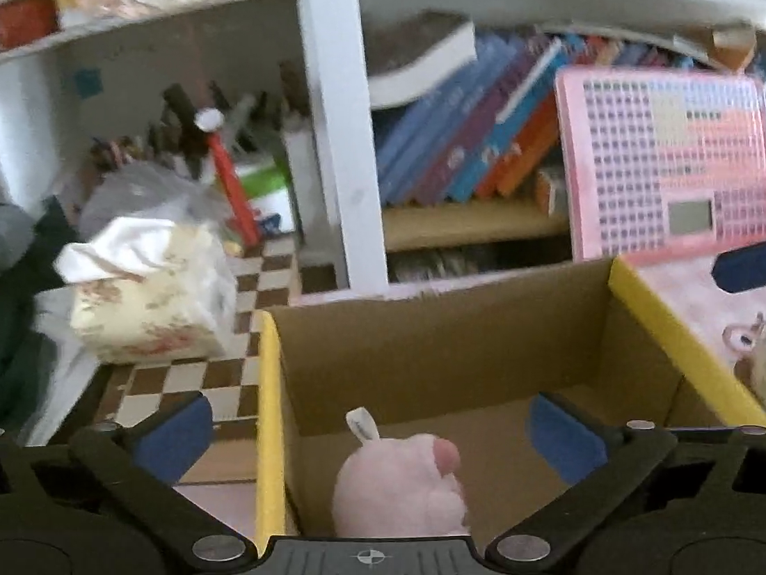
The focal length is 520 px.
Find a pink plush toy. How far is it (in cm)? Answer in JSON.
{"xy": [400, 490], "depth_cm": 24.8}
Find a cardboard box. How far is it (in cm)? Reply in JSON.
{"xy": [442, 340], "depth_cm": 33.9}
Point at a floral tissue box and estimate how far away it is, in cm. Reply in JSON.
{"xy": [149, 295], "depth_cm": 35.5}
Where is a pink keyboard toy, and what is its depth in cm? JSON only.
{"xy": [668, 170], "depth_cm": 51.2}
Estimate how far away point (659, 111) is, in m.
0.504
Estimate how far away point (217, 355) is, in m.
0.384
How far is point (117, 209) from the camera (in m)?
0.489
